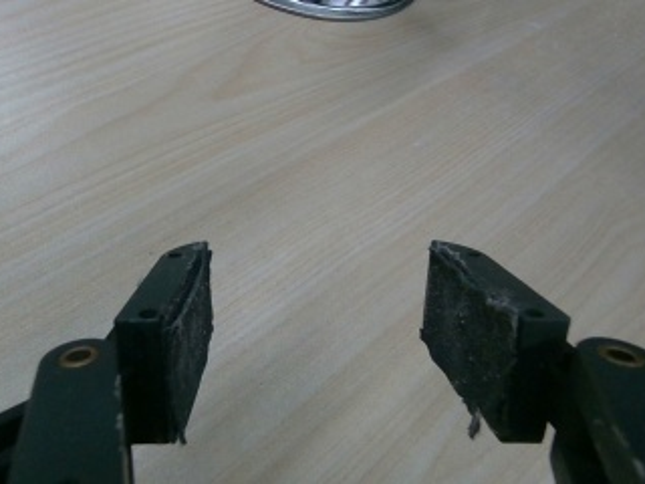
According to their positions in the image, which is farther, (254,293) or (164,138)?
(164,138)

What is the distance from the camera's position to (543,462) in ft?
0.49

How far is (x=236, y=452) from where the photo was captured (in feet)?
0.43

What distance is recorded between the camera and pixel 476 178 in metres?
0.22

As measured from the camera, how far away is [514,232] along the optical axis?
0.666 feet

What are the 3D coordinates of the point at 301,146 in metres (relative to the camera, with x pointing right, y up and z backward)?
(-0.010, 0.044, -0.203)

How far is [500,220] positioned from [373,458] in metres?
0.12

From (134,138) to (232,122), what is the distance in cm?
4.5

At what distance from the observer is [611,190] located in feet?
0.77

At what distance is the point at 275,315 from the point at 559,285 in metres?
0.12

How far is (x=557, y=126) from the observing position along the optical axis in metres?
0.25

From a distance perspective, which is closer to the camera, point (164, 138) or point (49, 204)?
point (49, 204)

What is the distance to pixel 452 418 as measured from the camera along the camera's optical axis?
0.495ft

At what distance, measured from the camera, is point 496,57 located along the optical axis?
280mm

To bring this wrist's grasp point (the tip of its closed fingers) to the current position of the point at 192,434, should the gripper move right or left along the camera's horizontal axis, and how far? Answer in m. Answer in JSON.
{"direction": "left", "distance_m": 0.039}

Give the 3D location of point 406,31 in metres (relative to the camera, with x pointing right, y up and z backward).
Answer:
(0.051, 0.130, -0.275)

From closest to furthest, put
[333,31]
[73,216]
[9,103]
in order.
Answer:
[73,216] < [9,103] < [333,31]

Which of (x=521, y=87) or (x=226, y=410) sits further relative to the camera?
(x=521, y=87)

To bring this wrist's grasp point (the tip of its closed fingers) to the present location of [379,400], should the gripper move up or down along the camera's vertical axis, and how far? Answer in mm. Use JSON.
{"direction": "down", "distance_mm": 45}

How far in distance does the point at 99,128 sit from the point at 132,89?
28mm

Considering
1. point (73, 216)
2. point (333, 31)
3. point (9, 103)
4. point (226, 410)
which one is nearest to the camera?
point (226, 410)

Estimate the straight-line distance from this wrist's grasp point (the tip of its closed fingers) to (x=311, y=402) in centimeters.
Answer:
5.3

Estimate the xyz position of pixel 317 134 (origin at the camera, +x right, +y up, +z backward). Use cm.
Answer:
(-0.3, 5.1, -21.0)

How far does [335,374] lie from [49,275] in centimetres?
10.5

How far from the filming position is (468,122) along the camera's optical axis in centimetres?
23.9

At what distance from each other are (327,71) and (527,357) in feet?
0.66

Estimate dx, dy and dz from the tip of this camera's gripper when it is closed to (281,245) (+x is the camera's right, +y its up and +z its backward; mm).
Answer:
(-16, 6, -58)
